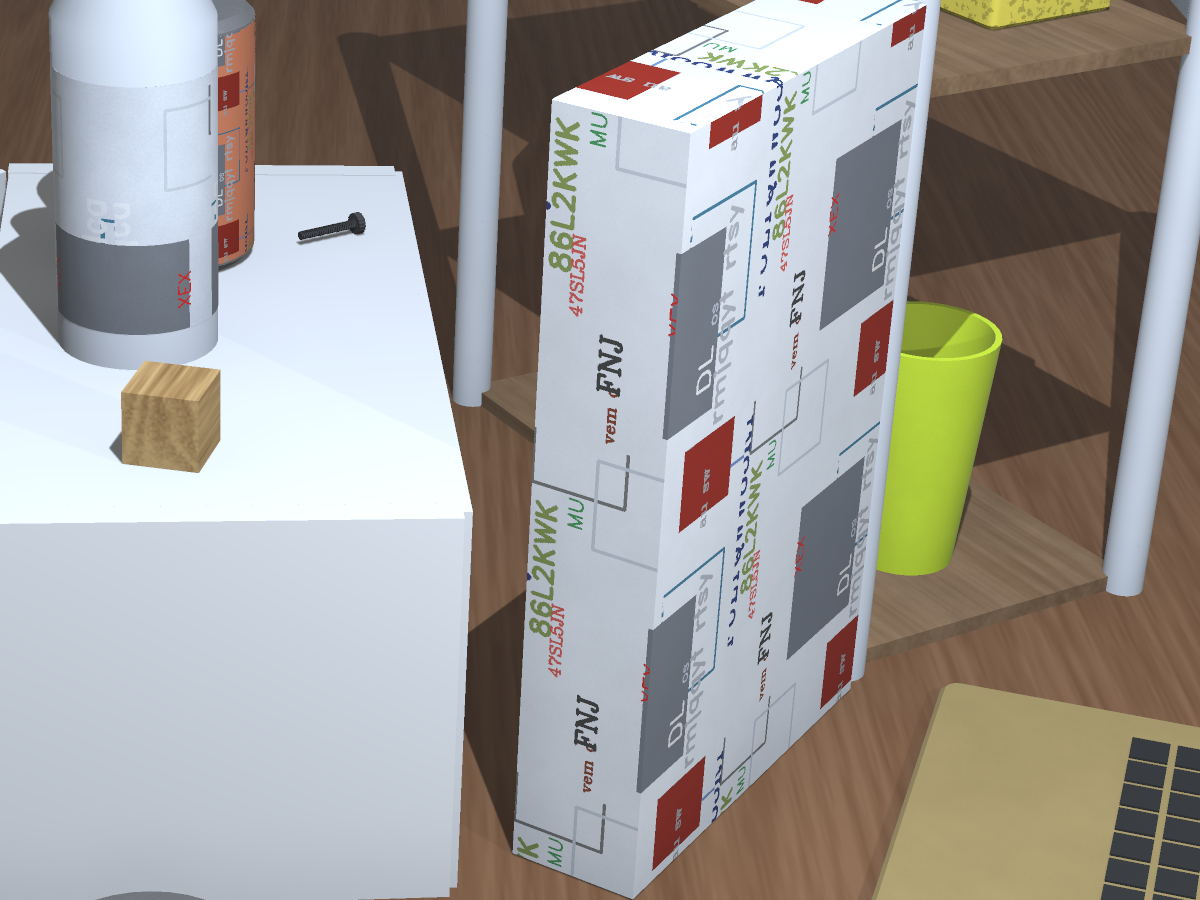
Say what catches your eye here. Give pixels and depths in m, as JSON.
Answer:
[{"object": "bolt", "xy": [352, 224], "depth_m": 1.228}, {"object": "cup", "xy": [934, 433], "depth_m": 1.262}]

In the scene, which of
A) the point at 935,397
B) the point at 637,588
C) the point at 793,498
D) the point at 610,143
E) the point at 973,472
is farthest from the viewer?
the point at 973,472

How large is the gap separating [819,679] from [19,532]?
370 mm

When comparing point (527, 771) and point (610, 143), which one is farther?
point (527, 771)

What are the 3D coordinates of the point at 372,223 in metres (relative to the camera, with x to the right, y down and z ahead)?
(-0.102, -0.101, 1.245)

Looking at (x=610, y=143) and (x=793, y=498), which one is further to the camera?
(x=793, y=498)

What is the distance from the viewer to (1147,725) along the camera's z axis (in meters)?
1.18

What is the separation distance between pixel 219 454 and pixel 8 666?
0.358 ft

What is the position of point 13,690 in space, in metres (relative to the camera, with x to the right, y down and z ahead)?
(-0.210, 0.086, 0.997)

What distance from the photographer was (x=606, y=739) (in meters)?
1.04

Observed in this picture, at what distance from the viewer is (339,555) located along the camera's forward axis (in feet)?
3.25

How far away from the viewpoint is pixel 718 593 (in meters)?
1.06

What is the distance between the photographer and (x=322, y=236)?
4.027ft

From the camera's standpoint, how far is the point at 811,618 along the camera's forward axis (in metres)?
1.15

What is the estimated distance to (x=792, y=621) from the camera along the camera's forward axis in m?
1.14

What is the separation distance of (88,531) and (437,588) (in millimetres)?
126

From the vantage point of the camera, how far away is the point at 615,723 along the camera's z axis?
3.408ft

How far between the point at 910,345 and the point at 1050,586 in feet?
0.43
